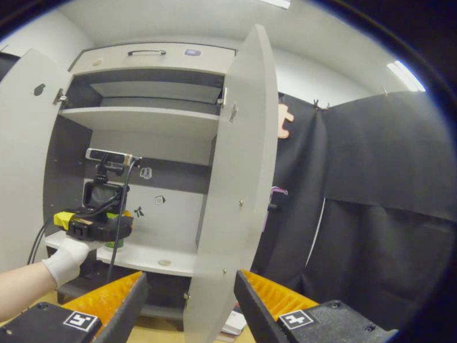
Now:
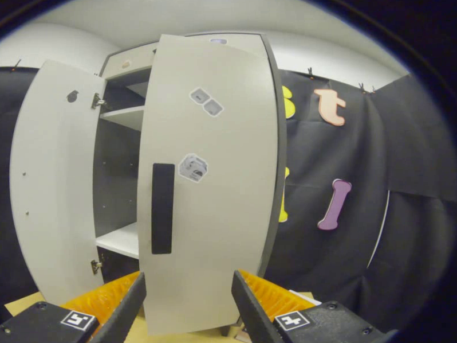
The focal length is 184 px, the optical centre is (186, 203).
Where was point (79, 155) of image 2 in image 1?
[34, 152]
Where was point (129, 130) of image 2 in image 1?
[82, 128]
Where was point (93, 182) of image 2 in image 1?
[43, 180]
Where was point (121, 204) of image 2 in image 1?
[67, 203]
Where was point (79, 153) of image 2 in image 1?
[35, 149]
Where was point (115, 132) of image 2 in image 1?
[67, 130]
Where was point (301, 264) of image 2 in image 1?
hidden
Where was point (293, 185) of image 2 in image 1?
hidden
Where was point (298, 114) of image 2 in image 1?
hidden
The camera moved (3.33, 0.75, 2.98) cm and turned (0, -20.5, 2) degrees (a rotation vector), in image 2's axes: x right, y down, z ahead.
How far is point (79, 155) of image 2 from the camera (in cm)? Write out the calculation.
Match in image 1: (34, 152)
Lens distortion: too large to triangulate
Depth ≈ 41.4 cm
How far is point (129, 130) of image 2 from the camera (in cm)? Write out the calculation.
Match in image 1: (82, 128)
Lens distortion: too large to triangulate
Depth ≈ 61.5 cm
